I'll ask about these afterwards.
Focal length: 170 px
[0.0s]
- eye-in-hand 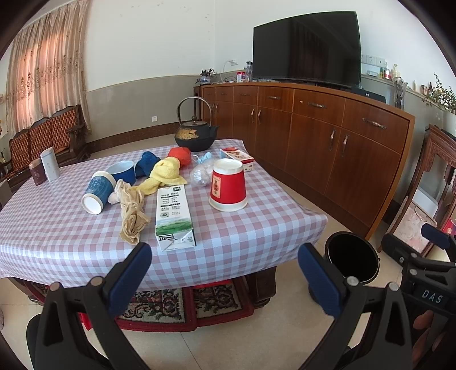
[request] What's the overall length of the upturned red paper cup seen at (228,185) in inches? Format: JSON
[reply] {"result_in": 3.8}
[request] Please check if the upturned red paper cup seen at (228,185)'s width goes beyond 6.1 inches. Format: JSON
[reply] {"result": false}
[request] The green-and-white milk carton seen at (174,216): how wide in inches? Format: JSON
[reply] {"result_in": 2.1}
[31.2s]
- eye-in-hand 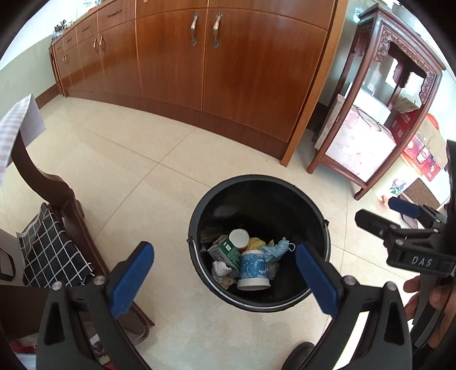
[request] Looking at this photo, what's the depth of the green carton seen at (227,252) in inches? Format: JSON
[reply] {"result_in": 15.1}
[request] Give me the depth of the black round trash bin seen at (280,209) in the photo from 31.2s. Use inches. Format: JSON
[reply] {"result_in": 14.5}
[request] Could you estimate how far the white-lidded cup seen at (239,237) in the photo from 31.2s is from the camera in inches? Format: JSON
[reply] {"result_in": 16.6}
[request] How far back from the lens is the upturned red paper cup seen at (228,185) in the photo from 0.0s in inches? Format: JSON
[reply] {"result_in": 11.7}
